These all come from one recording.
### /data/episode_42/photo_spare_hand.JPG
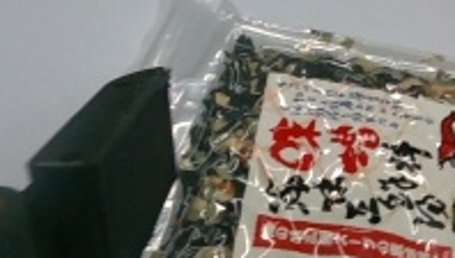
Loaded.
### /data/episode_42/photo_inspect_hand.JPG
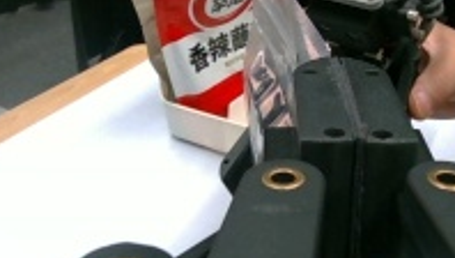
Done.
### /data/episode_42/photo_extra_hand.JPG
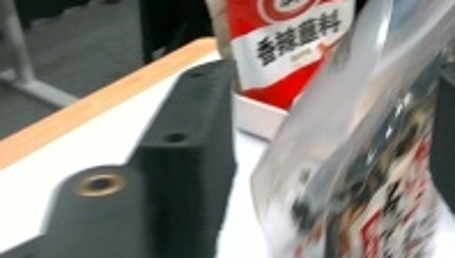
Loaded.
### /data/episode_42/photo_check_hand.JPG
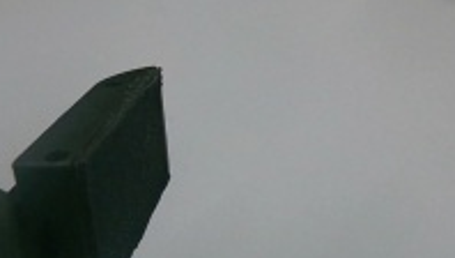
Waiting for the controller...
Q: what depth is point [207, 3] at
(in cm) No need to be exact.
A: ~40 cm
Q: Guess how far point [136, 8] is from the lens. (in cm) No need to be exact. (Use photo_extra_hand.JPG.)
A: ~269 cm
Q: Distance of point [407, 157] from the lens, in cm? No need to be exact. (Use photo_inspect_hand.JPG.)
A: ~8 cm
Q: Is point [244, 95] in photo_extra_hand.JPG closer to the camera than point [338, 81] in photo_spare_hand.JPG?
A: no
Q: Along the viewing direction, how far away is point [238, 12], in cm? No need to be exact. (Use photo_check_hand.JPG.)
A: ~38 cm
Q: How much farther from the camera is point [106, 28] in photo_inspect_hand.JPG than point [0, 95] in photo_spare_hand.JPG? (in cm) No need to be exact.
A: 143 cm
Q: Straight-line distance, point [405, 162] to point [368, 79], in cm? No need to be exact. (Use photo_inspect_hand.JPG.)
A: ~3 cm
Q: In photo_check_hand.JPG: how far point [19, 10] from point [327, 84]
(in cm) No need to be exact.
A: ~23 cm
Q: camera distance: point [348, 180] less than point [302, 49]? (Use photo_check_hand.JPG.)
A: yes
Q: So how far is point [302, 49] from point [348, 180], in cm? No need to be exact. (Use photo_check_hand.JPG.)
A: ~12 cm
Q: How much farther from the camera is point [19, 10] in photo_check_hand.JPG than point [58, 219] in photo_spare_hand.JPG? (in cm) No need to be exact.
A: 31 cm
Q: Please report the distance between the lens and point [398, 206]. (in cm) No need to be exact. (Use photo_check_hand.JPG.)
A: ~24 cm
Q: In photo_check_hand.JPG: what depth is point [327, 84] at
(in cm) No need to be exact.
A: ~31 cm
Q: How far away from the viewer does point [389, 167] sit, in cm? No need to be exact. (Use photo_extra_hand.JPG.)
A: ~16 cm
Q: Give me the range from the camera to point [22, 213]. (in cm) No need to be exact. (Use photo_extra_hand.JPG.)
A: ~46 cm
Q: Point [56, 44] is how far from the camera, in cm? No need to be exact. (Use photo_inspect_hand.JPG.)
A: ~233 cm
